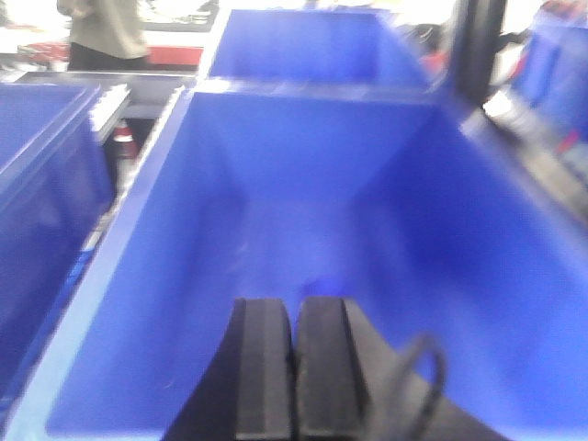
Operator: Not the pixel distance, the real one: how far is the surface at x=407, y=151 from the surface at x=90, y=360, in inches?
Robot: 19.1 in.
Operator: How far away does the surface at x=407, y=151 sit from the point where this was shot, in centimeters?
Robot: 62.9 cm.
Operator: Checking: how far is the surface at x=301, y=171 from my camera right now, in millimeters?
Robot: 644 mm.
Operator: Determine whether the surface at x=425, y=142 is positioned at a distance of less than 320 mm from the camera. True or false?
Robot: False.
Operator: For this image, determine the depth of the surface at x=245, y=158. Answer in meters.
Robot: 0.631 m.
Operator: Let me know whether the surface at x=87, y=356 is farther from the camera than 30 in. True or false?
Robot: False.
